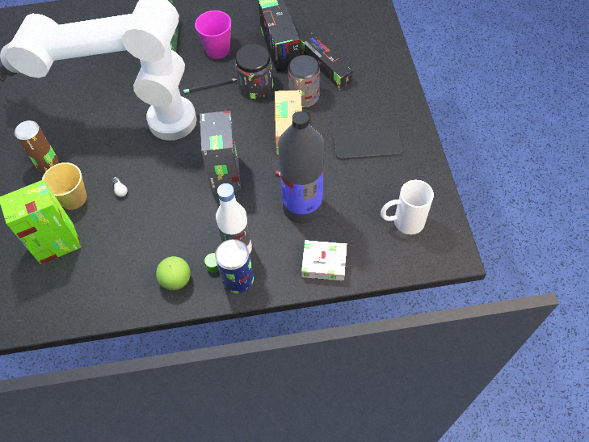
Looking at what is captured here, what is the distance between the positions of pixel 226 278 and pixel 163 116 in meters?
0.45

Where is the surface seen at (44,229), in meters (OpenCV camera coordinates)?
(-0.504, 0.016, 1.268)

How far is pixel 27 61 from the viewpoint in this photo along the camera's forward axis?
4.254 ft

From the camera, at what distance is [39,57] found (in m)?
1.28

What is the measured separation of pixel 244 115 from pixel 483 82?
1.62m

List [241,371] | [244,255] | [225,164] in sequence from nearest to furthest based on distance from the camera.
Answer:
[241,371] < [244,255] < [225,164]

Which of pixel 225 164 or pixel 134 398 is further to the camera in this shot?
pixel 225 164

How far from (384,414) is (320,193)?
0.60 meters

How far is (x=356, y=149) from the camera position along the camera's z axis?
1.48m

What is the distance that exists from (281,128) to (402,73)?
0.38m

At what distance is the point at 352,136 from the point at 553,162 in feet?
4.66

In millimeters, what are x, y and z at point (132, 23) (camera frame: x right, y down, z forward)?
(-318, -388, 1235)

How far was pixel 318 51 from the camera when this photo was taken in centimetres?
158.9

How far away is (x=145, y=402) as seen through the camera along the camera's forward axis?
1151mm

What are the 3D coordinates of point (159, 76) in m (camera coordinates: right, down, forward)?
(-0.290, -0.310, 1.354)

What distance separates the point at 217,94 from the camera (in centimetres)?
158.5

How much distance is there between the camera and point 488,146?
2.63m

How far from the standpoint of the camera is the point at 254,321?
2.28 metres

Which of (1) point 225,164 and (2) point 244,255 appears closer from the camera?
(2) point 244,255

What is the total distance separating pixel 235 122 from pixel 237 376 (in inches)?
26.46

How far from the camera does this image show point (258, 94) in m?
1.56

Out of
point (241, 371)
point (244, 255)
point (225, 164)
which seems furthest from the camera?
point (225, 164)

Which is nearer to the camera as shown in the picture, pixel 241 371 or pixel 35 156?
pixel 241 371
